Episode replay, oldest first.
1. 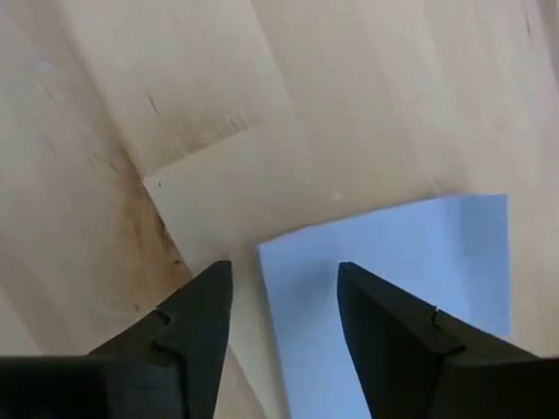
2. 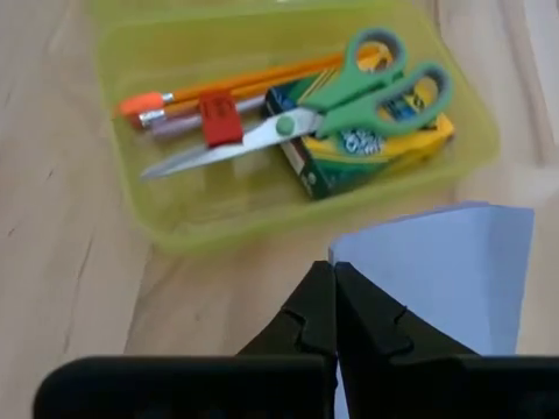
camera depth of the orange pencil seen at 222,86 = 23.8 cm
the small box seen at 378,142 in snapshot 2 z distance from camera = 21.9 cm
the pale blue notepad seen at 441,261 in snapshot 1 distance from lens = 11.3 cm
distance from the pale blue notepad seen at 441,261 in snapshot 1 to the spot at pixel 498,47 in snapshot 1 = 6.2 cm
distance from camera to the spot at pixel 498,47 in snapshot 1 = 10.9 cm
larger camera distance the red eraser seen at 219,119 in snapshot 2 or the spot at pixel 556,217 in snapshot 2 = the spot at pixel 556,217 in snapshot 2
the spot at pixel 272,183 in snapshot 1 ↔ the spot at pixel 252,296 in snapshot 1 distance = 3.0 cm
